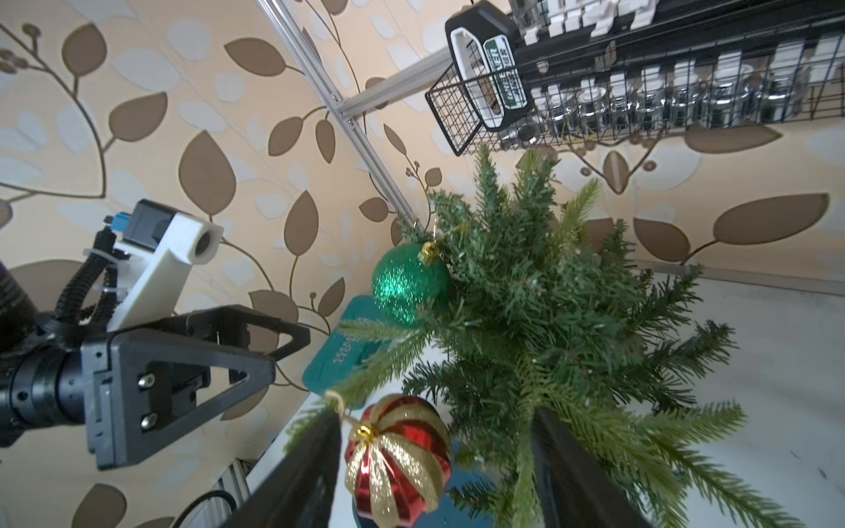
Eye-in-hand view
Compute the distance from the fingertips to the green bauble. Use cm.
10.4

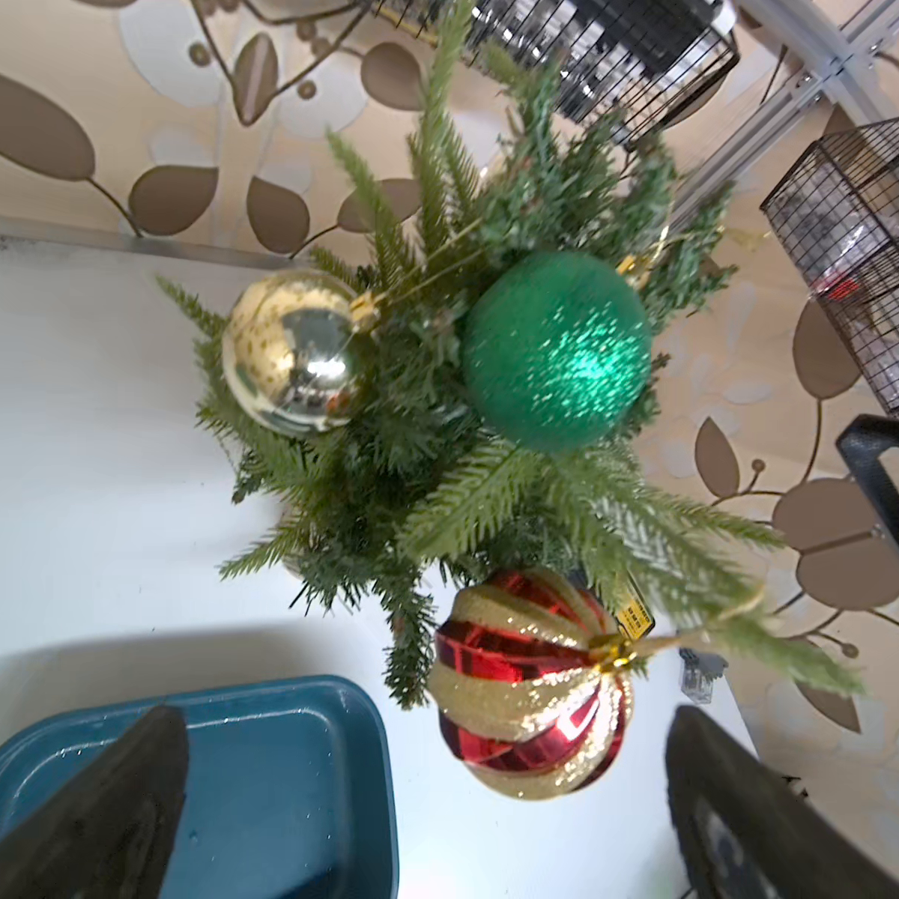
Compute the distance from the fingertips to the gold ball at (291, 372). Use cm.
11.1

